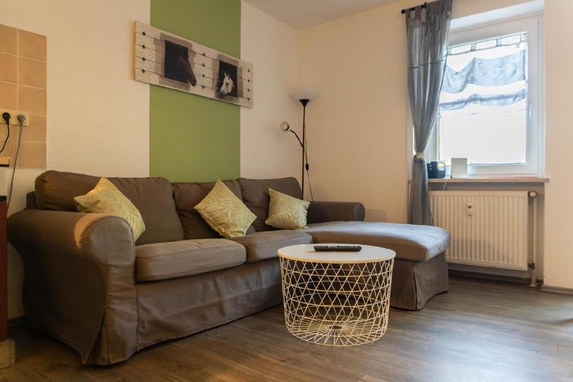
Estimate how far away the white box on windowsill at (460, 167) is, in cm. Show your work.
Opposite edges: (459, 157), (459, 177)
Physical span across the view ~ 17.3 cm
Apparent span = 177 - 157 = 20 px
Focal length ~ 410 px
Depth = focal length * physical span / apparent span = 410 * 17.3 / 20 = 354.6 cm
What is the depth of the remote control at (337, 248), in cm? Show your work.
Opposite edges: (313, 248), (361, 248)
Physical span across the view ~ 25.6 cm
Apparent span = 361 - 313 = 48 px
Depth = focal length * physical span / apparent span = 410 * 25.6 / 48 = 218.7 cm
